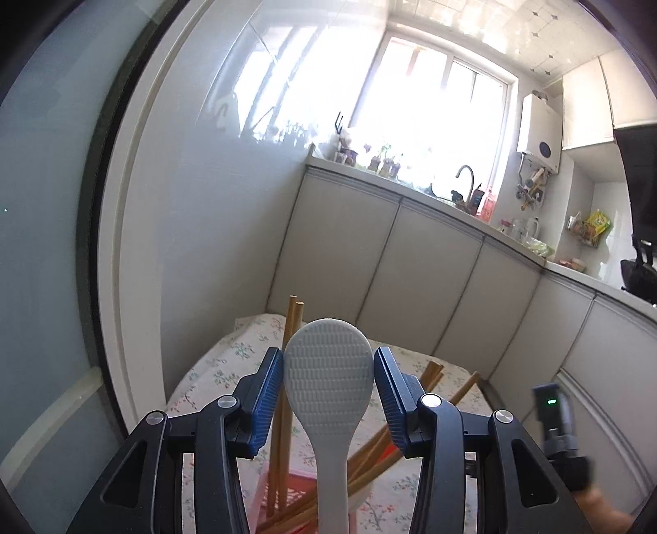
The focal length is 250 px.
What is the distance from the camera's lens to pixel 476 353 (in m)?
1.075

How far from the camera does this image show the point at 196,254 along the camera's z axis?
1.478 feet

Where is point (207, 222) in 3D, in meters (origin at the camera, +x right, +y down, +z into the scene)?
(-0.242, -0.131, 0.445)

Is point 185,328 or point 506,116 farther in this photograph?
point 506,116

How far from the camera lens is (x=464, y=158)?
1.418 m

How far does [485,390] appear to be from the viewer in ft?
3.622

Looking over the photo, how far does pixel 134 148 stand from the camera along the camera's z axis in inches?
4.17

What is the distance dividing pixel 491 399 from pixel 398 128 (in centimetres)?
174.1

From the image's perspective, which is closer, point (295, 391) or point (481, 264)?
point (295, 391)

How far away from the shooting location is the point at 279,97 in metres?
0.483

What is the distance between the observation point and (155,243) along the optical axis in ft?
0.558

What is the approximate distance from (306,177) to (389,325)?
719mm

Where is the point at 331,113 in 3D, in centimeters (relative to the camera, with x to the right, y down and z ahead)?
(0.7, -79.8, 95.3)

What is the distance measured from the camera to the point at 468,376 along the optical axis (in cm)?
59.6

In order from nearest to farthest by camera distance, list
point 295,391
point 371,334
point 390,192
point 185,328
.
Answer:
1. point 295,391
2. point 185,328
3. point 390,192
4. point 371,334

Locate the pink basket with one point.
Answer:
(287, 496)

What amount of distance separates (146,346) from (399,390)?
0.747 feet

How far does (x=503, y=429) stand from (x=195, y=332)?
2.002ft
